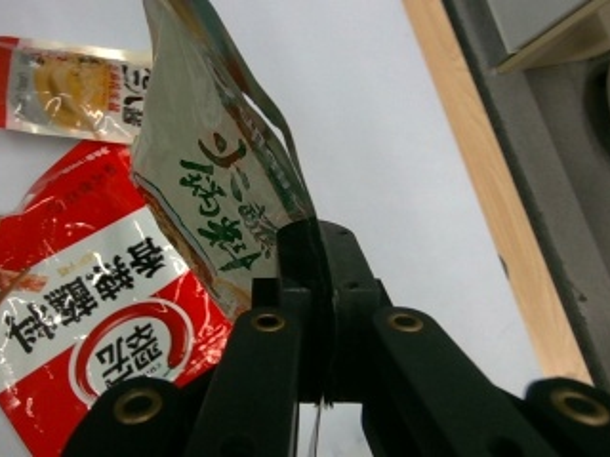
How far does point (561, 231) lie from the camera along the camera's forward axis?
1414 mm

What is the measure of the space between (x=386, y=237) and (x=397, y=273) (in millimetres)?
35

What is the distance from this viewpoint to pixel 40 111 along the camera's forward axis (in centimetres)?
26.8

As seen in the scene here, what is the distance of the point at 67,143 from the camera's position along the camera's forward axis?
294mm

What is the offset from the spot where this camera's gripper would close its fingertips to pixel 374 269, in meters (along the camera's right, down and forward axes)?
(0.061, 0.028, 0.266)

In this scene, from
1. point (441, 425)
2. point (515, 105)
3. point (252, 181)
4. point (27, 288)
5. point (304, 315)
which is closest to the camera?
point (441, 425)

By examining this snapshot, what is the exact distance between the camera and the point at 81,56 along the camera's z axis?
300 mm

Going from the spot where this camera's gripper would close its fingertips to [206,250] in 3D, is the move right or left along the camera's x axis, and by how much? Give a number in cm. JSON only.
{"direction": "left", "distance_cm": 4.0}

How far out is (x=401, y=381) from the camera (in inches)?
2.40

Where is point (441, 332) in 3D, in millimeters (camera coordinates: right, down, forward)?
(23, 17, 71)

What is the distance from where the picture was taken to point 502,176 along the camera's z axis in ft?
1.643

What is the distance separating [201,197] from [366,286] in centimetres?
8.6

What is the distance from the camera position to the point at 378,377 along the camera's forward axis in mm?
73

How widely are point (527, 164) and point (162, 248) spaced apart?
1419 mm

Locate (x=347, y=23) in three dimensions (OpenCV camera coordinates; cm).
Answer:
(4.4, -21.3, 43.2)

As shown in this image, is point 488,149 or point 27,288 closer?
point 27,288

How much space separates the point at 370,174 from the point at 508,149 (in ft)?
3.896

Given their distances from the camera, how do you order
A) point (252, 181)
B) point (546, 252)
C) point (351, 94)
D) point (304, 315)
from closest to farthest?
1. point (304, 315)
2. point (252, 181)
3. point (351, 94)
4. point (546, 252)

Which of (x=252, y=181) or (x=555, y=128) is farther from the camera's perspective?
(x=555, y=128)

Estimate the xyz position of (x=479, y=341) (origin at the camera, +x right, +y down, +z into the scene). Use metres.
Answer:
(0.167, 0.109, 0.409)

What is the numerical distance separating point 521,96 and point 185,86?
1.638 m

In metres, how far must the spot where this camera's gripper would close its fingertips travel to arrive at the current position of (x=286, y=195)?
0.019

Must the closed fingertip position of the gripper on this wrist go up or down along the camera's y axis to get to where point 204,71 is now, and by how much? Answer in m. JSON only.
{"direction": "up", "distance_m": 0.051}

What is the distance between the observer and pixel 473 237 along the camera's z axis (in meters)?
0.435

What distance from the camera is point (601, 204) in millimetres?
1526

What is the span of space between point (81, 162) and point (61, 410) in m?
0.164

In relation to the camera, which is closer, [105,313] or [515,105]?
[105,313]
